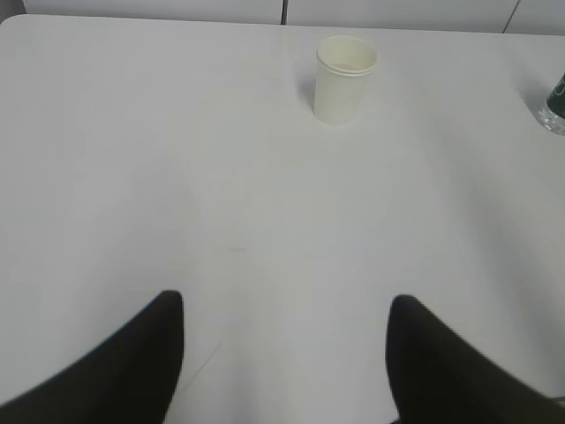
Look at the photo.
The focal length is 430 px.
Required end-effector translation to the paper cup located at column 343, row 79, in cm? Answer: Right 6.3 centimeters, then up 2.1 centimeters, then forward 39.7 centimeters.
